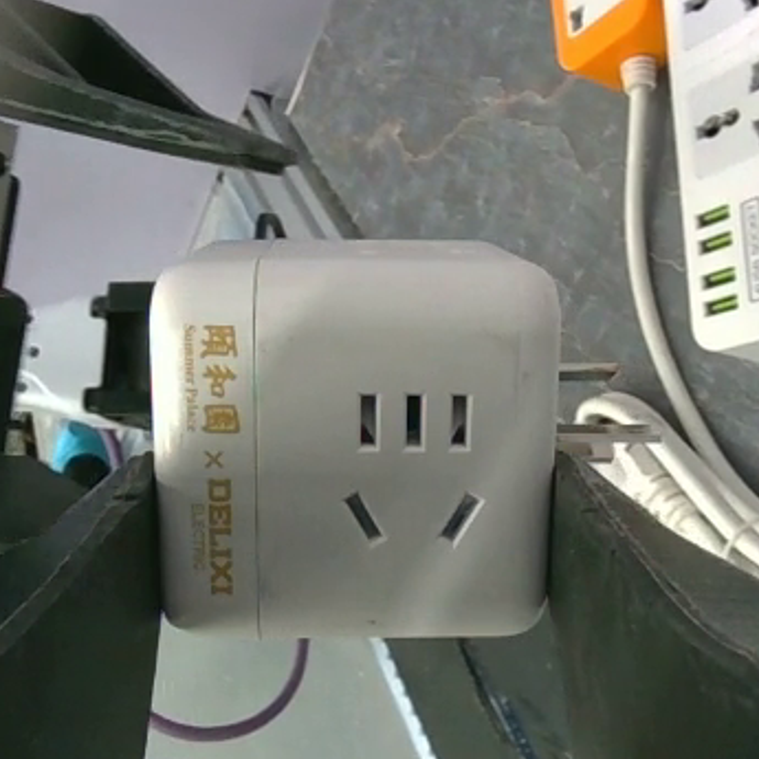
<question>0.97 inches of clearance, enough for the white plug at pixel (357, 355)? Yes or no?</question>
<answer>No</answer>
